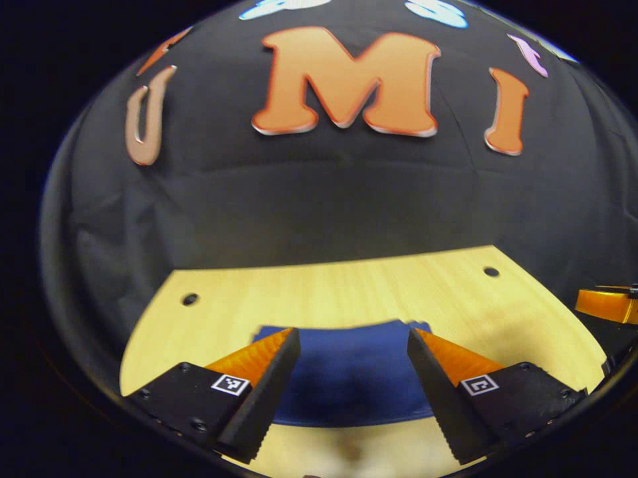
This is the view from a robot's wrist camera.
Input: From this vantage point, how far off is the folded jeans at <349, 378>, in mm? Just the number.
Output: 269
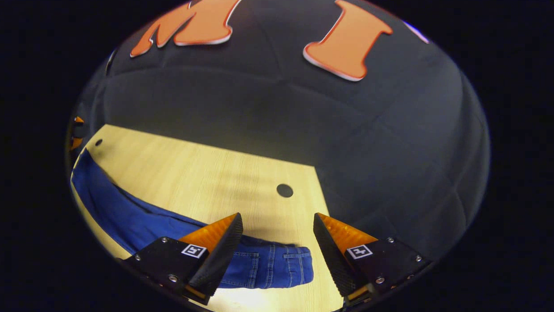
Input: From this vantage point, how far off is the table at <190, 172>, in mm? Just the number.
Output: 413
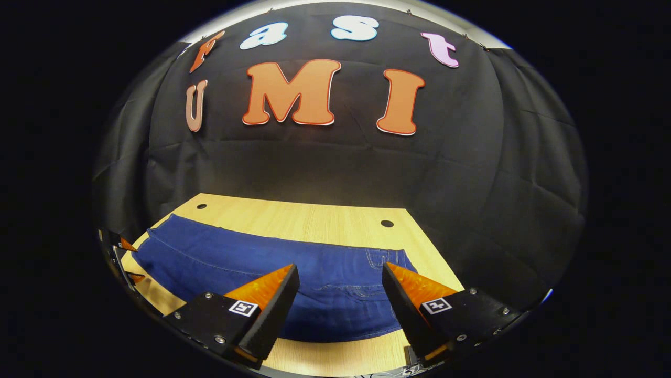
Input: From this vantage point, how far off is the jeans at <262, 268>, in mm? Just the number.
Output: 333
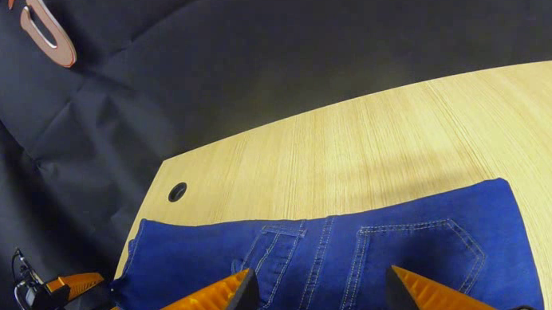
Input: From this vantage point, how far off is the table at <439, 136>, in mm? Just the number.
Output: 309
